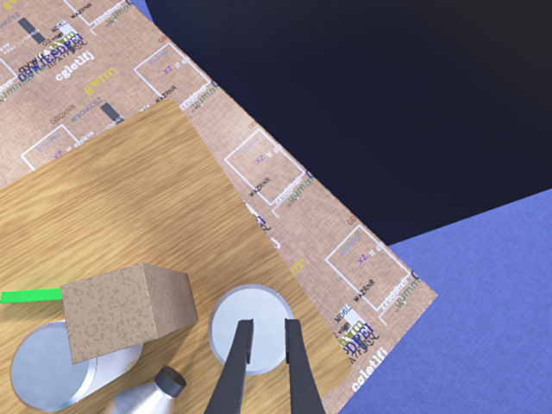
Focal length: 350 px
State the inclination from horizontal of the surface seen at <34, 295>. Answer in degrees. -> 0
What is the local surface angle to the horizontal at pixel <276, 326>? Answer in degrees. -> 0
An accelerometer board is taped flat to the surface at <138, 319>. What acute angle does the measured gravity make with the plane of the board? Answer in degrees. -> 90
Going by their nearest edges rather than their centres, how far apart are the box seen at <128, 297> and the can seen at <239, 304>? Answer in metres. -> 0.025
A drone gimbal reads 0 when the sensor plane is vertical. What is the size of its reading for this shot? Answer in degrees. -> 76
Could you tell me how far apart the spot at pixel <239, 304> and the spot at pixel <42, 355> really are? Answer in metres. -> 0.156
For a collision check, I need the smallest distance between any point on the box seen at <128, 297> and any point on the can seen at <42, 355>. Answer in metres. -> 0.005
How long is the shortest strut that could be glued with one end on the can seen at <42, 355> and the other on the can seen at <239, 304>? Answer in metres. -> 0.086
